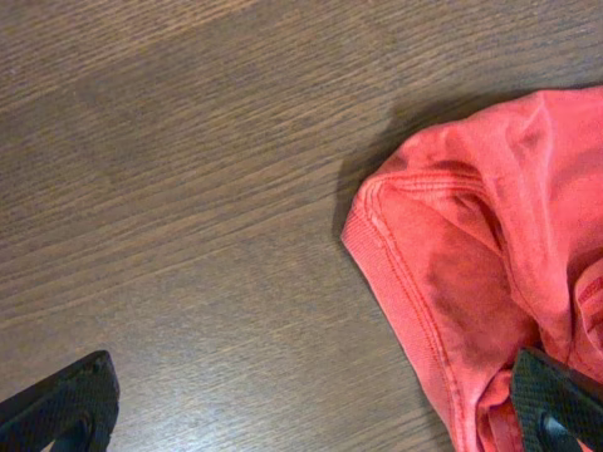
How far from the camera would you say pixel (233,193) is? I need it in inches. About 8.2 in from the camera.
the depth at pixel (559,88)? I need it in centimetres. Around 19.5 cm.
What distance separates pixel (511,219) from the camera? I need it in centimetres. 18.5 cm from the camera.
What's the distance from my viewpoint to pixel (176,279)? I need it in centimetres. Maybe 21.9 cm.
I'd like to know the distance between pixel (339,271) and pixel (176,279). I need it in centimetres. ~8.7 cm
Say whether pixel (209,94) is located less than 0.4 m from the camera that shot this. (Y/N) Y
